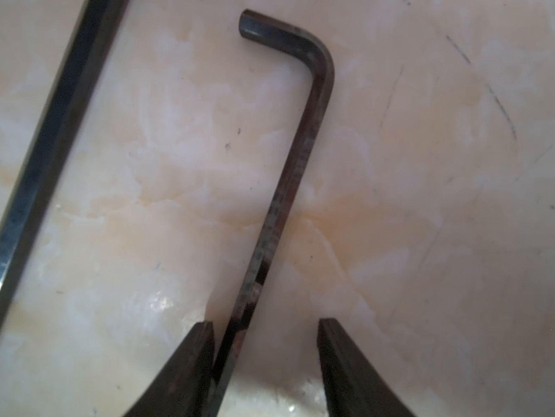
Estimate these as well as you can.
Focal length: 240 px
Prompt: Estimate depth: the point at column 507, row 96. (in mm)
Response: 96

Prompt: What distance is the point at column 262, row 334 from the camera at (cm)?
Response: 9.4

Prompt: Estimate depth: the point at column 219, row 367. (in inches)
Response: 3.4

